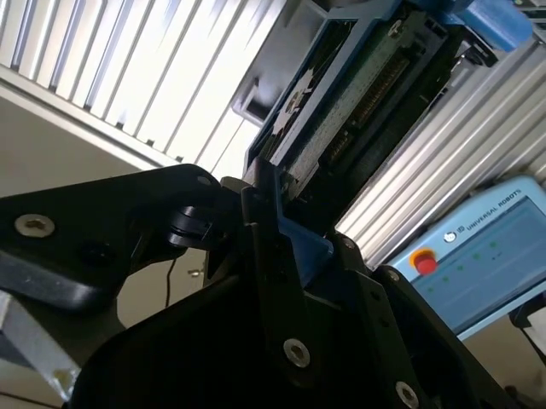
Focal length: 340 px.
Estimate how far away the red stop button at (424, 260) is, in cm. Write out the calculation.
Physical size: about 2.9 cm
Opposite edges: (421, 253), (430, 272)
Size in pixels = sqrt((430 - 421)^2 + (272 - 253)^2) = 21 px
Distance from the camera = focal length * physical size / size in pixels = 340 * 2.9 / 21 = 47.0 cm
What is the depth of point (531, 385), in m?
2.142
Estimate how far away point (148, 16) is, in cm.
35.3
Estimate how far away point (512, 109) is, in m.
0.413
